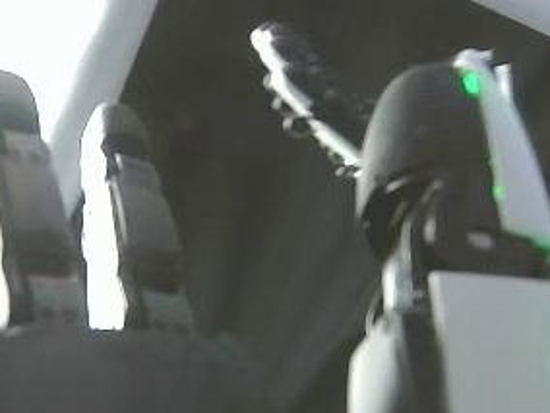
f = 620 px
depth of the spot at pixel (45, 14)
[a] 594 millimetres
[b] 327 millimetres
[a] 594 millimetres
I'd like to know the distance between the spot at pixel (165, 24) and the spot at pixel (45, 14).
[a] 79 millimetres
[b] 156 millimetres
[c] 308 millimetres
[c] 308 millimetres
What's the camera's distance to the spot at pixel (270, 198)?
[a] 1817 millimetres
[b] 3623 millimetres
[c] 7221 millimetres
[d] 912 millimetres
[d] 912 millimetres
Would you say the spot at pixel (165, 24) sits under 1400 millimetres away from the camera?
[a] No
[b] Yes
[b] Yes
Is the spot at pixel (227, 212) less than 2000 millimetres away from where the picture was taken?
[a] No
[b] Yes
[b] Yes
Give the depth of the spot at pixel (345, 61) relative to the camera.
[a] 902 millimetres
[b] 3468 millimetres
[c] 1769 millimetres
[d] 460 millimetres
[a] 902 millimetres
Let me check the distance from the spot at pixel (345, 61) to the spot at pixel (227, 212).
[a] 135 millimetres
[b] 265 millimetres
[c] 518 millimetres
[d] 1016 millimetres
[b] 265 millimetres
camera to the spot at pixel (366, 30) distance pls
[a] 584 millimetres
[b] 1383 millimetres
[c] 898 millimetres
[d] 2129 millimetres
[c] 898 millimetres
